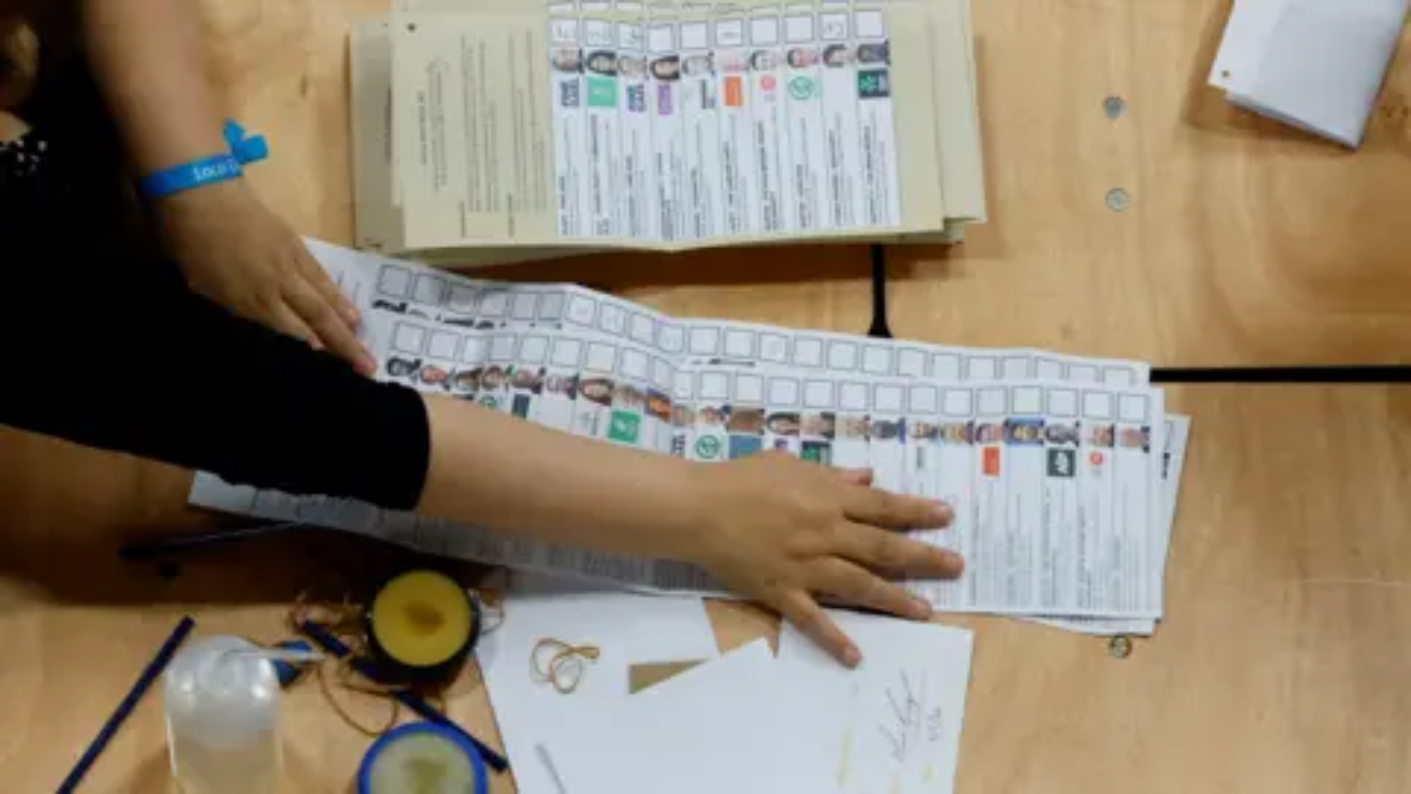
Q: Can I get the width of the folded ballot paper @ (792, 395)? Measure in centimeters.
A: around 16.5 cm
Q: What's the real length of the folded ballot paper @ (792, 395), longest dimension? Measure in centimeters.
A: around 59.1 cm
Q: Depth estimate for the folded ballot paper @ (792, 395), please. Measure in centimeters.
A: around 156.4 cm
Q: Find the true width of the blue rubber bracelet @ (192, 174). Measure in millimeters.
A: around 15 mm
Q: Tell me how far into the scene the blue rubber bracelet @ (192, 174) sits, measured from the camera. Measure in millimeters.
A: around 1543 mm
